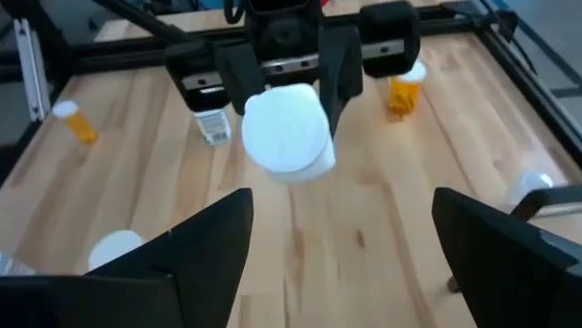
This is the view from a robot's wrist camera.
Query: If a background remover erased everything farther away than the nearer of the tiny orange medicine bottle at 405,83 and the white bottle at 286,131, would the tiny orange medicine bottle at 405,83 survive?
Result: No
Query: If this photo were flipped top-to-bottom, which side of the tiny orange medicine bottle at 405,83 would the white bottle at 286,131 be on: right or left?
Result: Left
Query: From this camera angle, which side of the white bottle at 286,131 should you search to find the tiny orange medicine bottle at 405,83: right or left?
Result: Right
